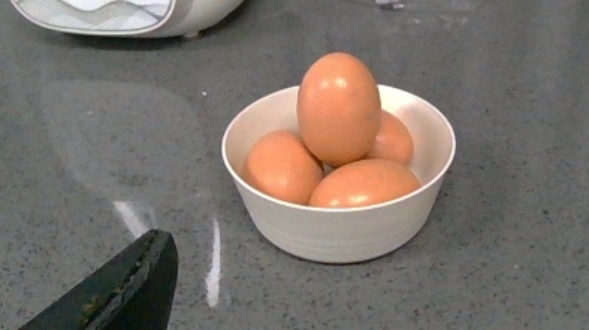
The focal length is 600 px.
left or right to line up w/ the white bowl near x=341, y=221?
left
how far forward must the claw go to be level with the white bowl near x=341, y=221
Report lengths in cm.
around 12.8cm
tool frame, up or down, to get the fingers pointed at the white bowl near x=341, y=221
down
